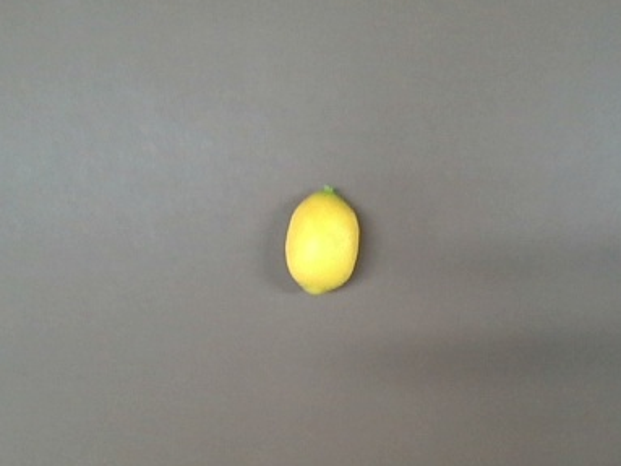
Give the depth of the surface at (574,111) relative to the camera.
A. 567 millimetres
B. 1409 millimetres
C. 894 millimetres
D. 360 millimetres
A
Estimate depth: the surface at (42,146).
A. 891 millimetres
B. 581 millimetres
B
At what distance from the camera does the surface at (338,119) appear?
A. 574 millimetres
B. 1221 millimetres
A
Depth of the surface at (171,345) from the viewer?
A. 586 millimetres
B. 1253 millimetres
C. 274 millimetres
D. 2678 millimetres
A
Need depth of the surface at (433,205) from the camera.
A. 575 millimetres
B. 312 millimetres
A
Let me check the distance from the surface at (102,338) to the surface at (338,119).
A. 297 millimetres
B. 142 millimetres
A
